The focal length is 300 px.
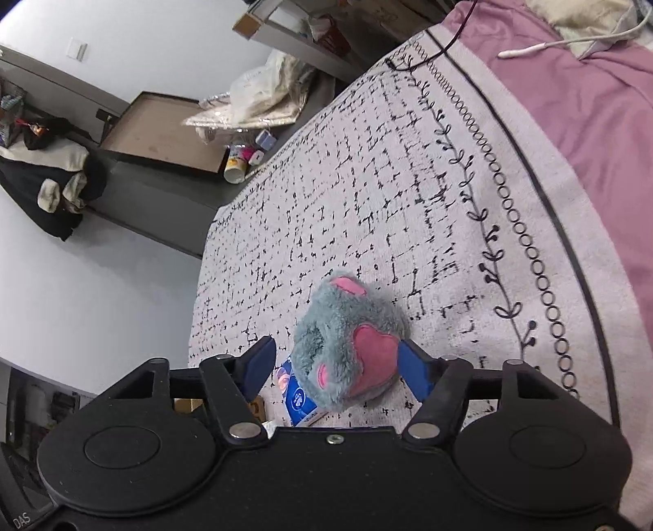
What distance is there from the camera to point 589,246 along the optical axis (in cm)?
14.4

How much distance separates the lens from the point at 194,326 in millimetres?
571

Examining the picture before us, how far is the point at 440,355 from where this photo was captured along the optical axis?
19.3 centimetres

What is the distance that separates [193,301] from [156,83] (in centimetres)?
112.2

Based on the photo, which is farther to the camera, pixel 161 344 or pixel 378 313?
pixel 161 344

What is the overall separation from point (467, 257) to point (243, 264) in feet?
1.258

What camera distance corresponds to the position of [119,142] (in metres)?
0.655

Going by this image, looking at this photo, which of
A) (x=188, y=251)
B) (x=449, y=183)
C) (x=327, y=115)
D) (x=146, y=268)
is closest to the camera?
(x=449, y=183)

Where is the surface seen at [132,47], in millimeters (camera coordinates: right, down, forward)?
(-656, -719, 614)

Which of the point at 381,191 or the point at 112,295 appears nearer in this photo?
the point at 381,191

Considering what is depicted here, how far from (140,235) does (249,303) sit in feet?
4.481

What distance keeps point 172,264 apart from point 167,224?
0.239 meters

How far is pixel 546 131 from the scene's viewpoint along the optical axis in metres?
0.185

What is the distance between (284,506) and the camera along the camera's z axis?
0.122 feet

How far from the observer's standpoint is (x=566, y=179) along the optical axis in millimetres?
164

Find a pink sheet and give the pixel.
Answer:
(591,121)

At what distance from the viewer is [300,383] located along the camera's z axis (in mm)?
209

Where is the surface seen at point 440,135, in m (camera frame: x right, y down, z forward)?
(0.102, -0.130, 0.264)
